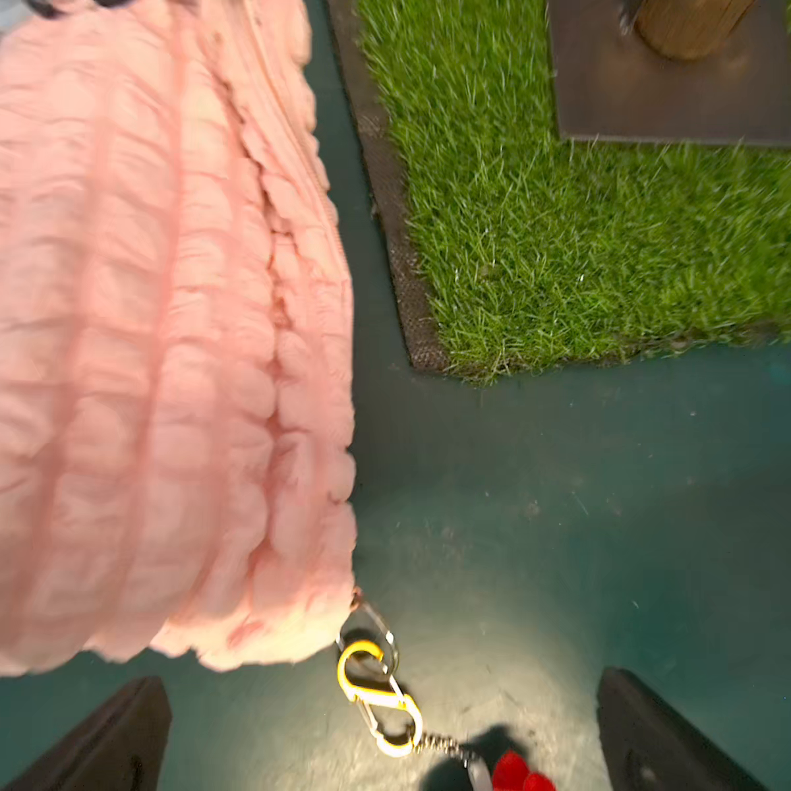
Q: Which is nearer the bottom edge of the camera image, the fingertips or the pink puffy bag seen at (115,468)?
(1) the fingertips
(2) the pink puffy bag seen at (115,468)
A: (1) the fingertips
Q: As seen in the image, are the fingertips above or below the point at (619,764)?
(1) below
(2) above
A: (2) above
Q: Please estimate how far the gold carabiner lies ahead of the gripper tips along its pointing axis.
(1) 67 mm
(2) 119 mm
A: (1) 67 mm
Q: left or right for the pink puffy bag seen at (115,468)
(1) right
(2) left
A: (2) left
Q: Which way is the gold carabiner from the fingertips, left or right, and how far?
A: left 10 mm
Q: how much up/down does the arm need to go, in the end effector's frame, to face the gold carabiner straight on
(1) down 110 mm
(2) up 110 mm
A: (1) down 110 mm
